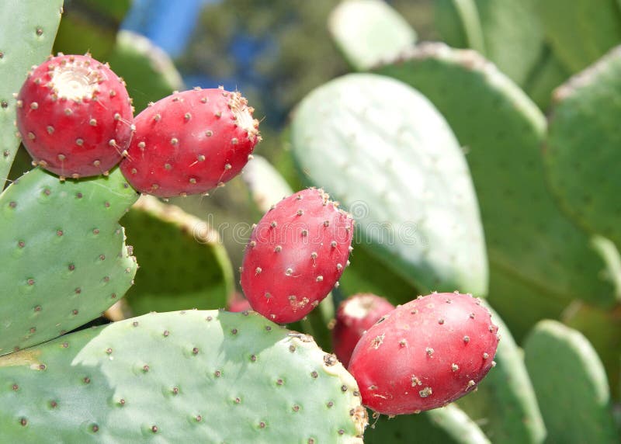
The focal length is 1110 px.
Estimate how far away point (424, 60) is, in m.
0.91
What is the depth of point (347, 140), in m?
0.78
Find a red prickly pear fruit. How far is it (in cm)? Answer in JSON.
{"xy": [424, 354], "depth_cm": 54.9}
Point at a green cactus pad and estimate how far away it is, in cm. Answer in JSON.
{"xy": [395, 178], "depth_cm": 76.2}
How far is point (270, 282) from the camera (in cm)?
56.1
